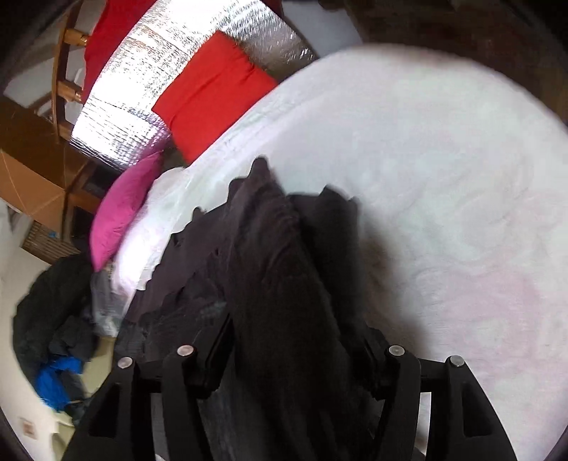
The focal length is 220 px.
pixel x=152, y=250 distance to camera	540 millimetres
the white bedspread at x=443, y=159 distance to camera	138 millimetres
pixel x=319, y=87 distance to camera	314 millimetres
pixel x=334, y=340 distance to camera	88 millimetres
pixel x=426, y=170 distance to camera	146 millimetres
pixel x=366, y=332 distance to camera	90 millimetres
